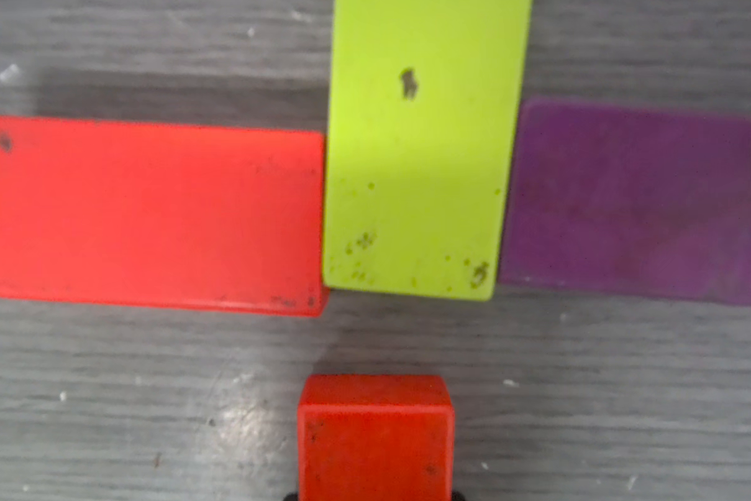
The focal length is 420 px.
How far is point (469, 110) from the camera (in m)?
0.06
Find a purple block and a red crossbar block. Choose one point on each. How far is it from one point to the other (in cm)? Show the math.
Purple block: at (658, 203), depth ~ 6.8 cm
Red crossbar block: at (174, 216), depth ~ 7.1 cm
Gap in the image plane ~ 8.0 cm
Depth gap = 7.1 - 6.8 = 0.3 cm
Straight-line distance = sqrt(gap in the image plane**2 + depth gap**2) = sqrt(8.0**2 + 0.3**2) = 8.0 cm
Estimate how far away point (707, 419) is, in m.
0.09
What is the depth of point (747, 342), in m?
0.08
